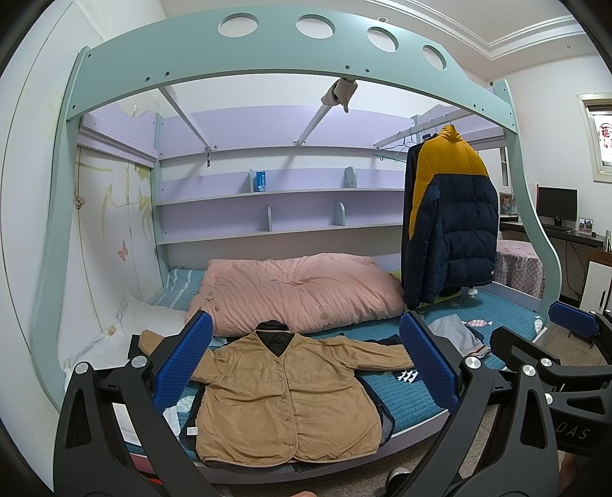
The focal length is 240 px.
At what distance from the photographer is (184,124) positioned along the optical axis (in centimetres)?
120.7

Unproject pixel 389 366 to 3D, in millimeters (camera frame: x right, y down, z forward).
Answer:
(270, 387, 653)

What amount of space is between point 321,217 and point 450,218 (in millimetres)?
814

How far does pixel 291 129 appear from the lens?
1.37m

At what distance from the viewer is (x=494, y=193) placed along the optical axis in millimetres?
828

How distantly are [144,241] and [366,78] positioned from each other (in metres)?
1.31

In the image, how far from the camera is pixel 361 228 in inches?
59.86

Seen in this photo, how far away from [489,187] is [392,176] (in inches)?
32.73

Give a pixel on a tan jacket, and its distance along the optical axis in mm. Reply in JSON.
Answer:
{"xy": [283, 401], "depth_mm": 542}

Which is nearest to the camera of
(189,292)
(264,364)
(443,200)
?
(264,364)

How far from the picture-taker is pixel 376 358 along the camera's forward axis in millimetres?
686

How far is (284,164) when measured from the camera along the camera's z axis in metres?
1.44

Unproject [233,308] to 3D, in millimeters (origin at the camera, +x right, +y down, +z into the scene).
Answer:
(-289, 247, 882)

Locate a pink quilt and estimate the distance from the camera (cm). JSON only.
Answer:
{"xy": [298, 294], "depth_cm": 96.3}

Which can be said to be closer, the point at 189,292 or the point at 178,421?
the point at 178,421

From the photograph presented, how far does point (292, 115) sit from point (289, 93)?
17.4cm

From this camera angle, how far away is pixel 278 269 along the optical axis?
3.851 feet

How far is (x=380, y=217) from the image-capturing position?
1.55 metres

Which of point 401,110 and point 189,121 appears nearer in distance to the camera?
point 189,121

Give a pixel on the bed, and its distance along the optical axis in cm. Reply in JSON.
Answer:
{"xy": [406, 401], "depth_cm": 51.3}
